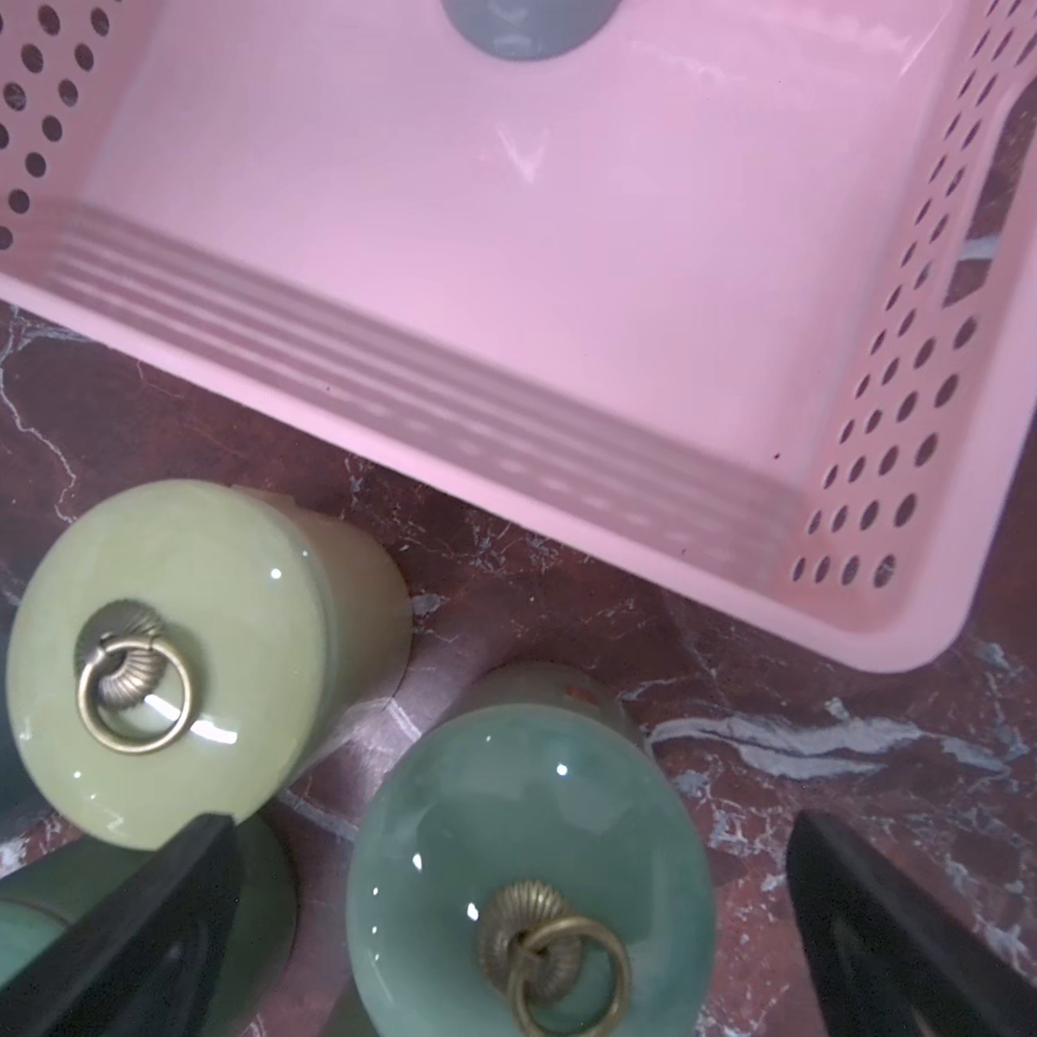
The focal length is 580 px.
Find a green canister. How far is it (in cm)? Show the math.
Location: (531, 862)
Opposite edges: (354, 849), (703, 849)
Apparent span = 703 - 354 = 349 px
Actual span ~ 7.6 cm
Distance from the camera = focal length * actual span / apparent span = 580 * 7.6 / 349 = 12.6 cm
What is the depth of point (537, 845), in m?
0.121
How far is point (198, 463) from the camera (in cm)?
23.3
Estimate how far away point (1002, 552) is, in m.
0.203
